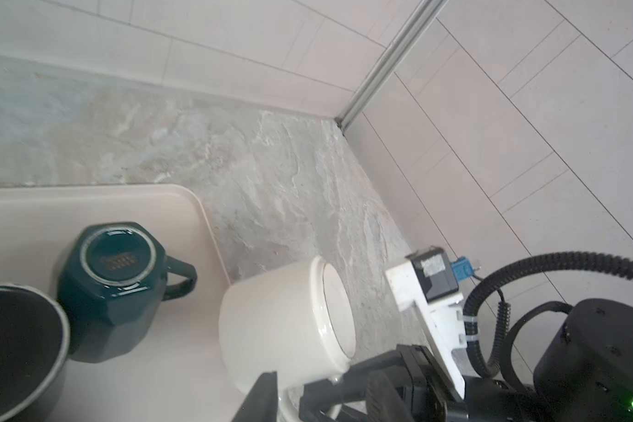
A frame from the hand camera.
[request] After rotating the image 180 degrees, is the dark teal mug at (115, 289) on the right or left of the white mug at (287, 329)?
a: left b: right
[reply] b
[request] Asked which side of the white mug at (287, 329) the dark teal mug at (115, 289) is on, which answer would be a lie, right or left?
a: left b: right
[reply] b
